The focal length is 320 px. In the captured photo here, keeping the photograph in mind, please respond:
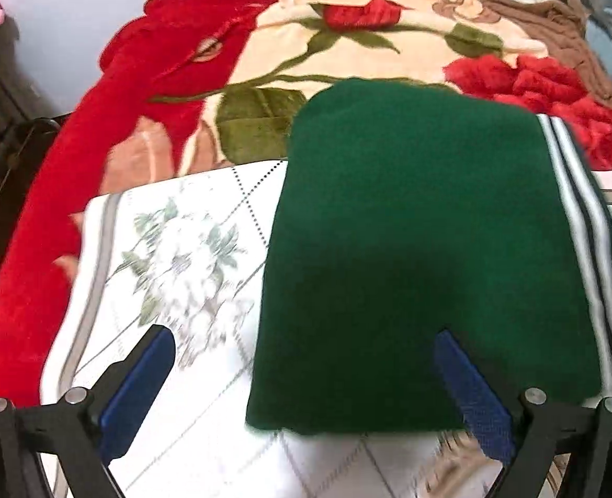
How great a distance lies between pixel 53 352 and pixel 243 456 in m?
0.210

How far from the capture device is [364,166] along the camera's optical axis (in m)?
0.233

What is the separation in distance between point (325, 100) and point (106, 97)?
35.7 centimetres

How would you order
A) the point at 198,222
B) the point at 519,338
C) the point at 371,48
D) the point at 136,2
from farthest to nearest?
the point at 136,2, the point at 371,48, the point at 198,222, the point at 519,338

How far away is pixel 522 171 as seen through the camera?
210mm

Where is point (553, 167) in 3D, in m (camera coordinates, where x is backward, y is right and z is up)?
(-0.204, 0.210, 0.065)

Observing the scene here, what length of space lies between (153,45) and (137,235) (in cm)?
38.7

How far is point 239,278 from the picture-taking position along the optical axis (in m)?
0.256

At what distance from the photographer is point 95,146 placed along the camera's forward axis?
0.332m

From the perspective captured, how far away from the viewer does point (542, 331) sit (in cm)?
16.5

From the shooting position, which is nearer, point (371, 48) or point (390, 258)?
point (390, 258)

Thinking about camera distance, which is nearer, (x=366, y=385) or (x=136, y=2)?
(x=366, y=385)

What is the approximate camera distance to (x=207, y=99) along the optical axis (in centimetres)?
35.4

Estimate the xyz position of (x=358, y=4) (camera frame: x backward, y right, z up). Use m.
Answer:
(-0.444, 0.096, 0.437)

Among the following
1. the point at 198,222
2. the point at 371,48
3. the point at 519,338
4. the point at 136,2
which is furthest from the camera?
the point at 136,2

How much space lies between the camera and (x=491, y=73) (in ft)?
1.164

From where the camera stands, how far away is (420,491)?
17.5 centimetres

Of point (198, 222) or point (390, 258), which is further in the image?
point (198, 222)

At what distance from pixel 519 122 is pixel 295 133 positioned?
8.10 inches

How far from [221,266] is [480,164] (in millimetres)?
229

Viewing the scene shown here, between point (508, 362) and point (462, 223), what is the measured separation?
0.101 meters

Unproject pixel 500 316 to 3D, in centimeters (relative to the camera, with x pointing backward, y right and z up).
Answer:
(-17.6, 12.6, -4.5)

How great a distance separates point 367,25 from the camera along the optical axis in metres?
0.407
